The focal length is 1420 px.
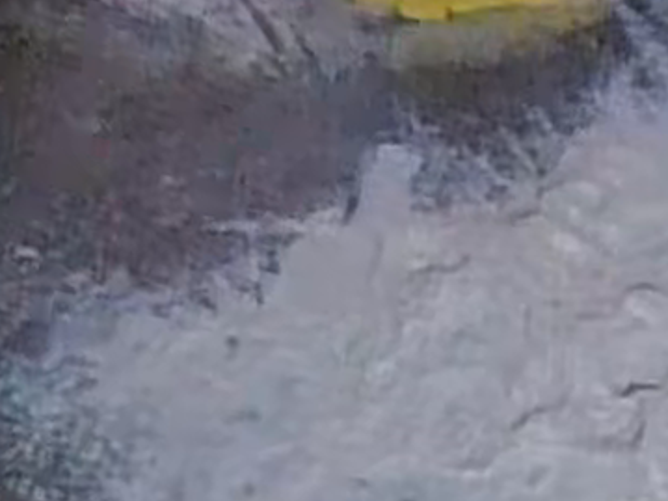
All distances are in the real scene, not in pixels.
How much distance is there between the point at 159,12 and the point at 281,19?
0.226 ft

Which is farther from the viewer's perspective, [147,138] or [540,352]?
[147,138]

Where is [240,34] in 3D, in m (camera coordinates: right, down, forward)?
(-0.051, -0.119, 0.780)

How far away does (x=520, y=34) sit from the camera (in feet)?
2.496

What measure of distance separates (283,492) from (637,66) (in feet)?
0.993

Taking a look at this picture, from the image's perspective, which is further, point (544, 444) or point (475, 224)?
point (475, 224)

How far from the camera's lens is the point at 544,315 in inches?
24.49

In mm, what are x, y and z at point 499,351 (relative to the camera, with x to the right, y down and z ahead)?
(71, 43, 613)

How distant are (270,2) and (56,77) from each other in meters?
0.124

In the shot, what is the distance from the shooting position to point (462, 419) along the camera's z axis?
601 millimetres

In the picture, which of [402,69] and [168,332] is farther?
[402,69]

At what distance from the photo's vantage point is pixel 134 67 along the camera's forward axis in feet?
2.523

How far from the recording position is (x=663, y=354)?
2.024 ft

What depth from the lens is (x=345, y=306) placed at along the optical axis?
64.0 centimetres

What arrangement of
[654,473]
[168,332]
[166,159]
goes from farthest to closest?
[166,159] > [168,332] > [654,473]

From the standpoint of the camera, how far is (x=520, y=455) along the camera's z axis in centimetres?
59.2

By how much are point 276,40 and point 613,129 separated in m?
0.192

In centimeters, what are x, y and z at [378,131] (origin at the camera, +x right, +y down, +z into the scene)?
(2.3, -6.1, 72.5)

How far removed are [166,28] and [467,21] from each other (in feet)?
0.544

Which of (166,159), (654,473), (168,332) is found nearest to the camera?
(654,473)

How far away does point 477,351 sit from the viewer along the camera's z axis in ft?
2.014

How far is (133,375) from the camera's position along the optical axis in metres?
0.630

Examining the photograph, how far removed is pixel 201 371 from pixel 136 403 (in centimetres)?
3.1
